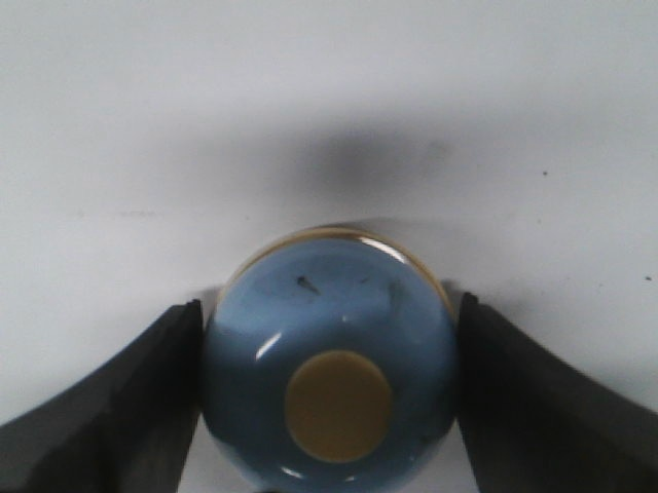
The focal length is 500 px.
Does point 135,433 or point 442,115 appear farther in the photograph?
point 442,115

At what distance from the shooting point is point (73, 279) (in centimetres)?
13.4

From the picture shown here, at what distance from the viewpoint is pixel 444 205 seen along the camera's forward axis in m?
0.136

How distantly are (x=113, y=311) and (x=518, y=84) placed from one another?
0.407ft

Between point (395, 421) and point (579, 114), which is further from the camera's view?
point (579, 114)

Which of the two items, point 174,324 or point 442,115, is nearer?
point 174,324

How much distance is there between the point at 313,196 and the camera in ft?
0.444

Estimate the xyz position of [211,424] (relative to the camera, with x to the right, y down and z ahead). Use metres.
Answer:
(-0.023, 0.040, 0.100)

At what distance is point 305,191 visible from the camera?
0.135 meters

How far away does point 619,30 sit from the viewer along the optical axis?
0.451 feet

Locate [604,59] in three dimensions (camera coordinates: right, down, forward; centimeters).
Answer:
(7.4, -4.4, 13.7)

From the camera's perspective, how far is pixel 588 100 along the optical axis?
137 mm

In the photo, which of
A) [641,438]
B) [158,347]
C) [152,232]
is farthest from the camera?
[152,232]

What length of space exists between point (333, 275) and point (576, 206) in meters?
0.078

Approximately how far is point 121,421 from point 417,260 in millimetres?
82

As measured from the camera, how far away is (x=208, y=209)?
0.443 feet

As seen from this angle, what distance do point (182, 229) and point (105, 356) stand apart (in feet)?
0.128

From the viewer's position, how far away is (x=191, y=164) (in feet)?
0.443

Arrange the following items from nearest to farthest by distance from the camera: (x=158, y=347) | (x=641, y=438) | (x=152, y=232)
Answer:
1. (x=641, y=438)
2. (x=158, y=347)
3. (x=152, y=232)

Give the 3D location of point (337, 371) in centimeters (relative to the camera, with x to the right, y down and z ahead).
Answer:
(0.1, 2.7, 9.1)

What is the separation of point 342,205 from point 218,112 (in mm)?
42

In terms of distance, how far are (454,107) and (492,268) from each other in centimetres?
4.5

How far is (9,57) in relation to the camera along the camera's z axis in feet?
0.440
